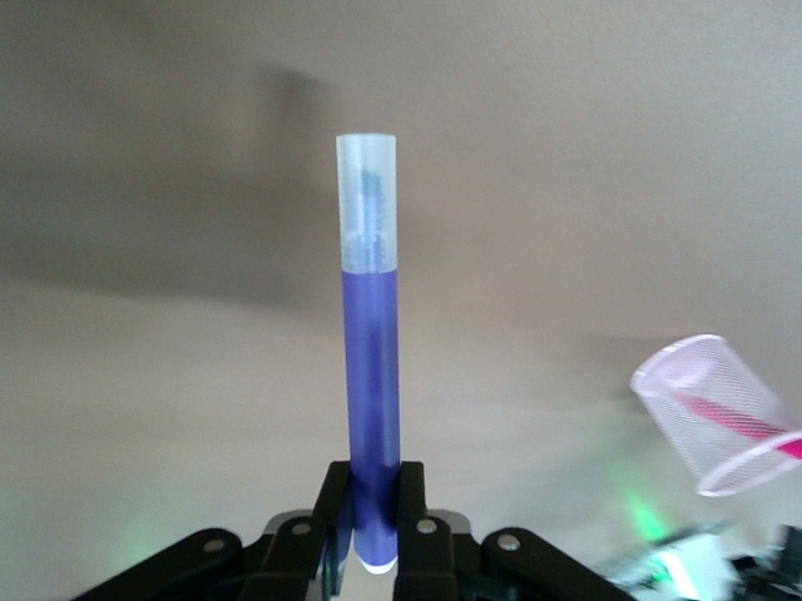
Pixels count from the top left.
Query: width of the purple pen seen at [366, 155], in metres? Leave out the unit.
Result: 0.014
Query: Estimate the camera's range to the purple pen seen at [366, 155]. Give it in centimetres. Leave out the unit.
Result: 12.1
